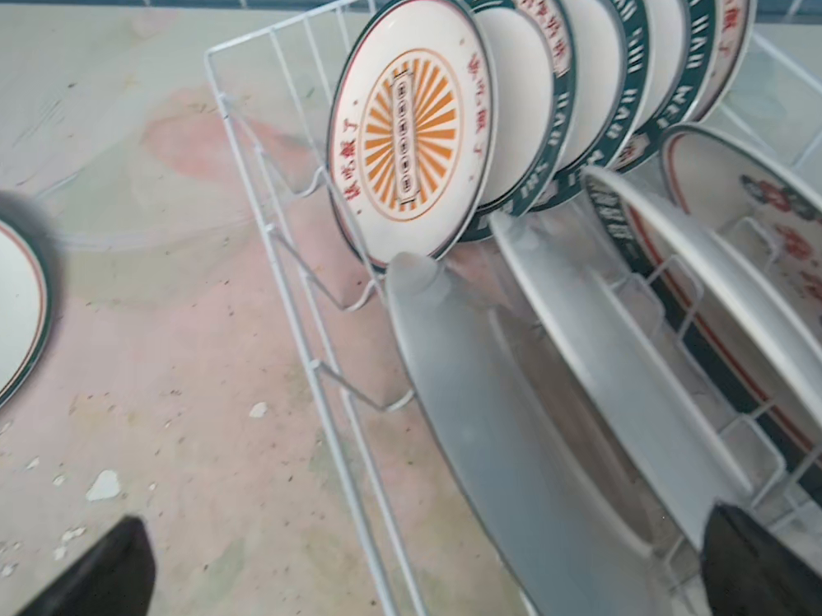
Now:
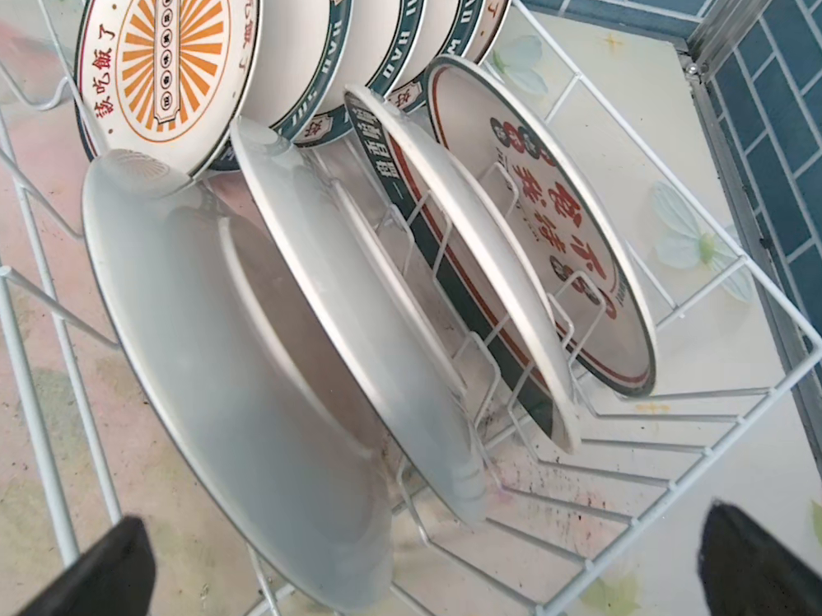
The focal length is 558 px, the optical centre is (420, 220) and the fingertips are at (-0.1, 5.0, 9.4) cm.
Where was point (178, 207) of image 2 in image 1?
[445, 296]
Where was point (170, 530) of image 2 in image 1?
[443, 588]
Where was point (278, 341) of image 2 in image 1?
[546, 415]
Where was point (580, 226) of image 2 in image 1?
out of view
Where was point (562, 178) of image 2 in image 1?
out of view
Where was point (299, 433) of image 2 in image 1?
[576, 513]
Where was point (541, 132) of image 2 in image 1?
[811, 193]
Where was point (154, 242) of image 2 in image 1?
[435, 333]
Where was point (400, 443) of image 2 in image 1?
[692, 544]
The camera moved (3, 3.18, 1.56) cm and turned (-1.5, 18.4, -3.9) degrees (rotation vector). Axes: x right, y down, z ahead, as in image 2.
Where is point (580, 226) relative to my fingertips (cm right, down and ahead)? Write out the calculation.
In image 1: out of view, so can't triangulate
Depth ≈ 26.8 cm
Right of the camera = (x − centre x) × depth ÷ focal length = (580 − 420) × 26.8 ÷ 558 = 7.7 cm
Down from the camera = (y − centre y) × depth ÷ focal length = (226 − 220) × 26.8 ÷ 558 = 0.3 cm
Offset = (right, down, depth) − fingertips = (7.7, 0.3, 26.8) − (-0.1, 5.0, 9.4) = (7.8, -4.7, 17.4) cm
Is that point where the fingertips would close? no
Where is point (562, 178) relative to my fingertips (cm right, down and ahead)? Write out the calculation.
In image 1: out of view, so can't triangulate
Depth ≈ 25.6 cm
Right of the camera = (x − centre x) × depth ÷ focal length = (562 − 420) × 25.6 ÷ 558 = 6.5 cm
Down from the camera = (y − centre y) × depth ÷ focal length = (178 − 220) × 25.6 ÷ 558 = -1.9 cm
Offset = (right, down, depth) − fingertips = (6.5, -1.9, 25.6) − (-0.1, 5.0, 9.4) = (6.6, -6.9, 16.2) cm
Is that point where the fingertips would close? no
